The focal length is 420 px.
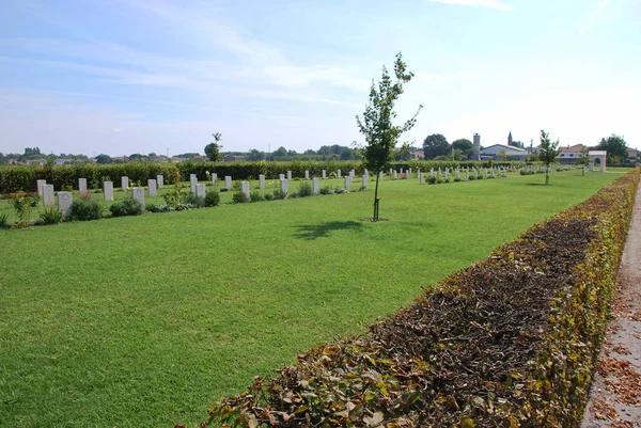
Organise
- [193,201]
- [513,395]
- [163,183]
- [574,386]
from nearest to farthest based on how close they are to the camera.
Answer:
[513,395]
[574,386]
[193,201]
[163,183]

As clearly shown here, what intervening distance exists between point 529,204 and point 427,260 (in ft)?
38.8

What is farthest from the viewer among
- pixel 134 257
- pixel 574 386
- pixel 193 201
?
pixel 193 201

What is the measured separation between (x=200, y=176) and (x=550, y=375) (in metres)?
32.6

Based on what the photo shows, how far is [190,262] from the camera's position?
23.7ft

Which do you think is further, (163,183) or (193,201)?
(163,183)

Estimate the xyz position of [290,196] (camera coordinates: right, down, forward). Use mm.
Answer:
(-1407, -790, 19594)

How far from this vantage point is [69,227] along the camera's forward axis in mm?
10625

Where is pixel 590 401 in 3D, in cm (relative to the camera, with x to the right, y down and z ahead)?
(228, 159, 358)

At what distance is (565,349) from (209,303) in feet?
12.7

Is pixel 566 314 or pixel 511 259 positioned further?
pixel 511 259

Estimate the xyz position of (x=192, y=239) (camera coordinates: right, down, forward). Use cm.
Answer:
(-277, 56, 920)

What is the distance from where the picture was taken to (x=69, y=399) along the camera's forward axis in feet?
10.5

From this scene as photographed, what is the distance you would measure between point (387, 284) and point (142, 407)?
3.77 meters

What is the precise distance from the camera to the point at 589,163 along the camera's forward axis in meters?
61.8

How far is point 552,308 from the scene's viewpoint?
2879 millimetres

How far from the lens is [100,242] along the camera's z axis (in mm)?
8711

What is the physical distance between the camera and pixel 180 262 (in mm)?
7219

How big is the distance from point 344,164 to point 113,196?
1063 inches

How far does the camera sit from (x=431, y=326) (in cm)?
267

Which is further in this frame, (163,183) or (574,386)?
(163,183)

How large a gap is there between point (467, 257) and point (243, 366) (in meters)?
5.42

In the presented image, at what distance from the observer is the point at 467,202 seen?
698 inches
